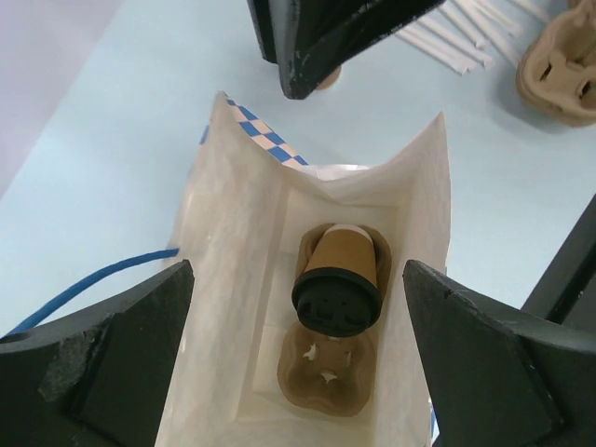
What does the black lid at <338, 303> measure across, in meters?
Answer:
About 0.088 m across.
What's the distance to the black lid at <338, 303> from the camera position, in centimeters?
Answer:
34.5 cm.
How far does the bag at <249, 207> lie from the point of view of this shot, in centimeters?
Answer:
Roughly 32.9 cm from the viewpoint.
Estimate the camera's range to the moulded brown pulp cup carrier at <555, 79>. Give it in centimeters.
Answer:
The depth is 40.9 cm.
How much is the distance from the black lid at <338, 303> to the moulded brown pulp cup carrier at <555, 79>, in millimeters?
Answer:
Roughly 355 mm.
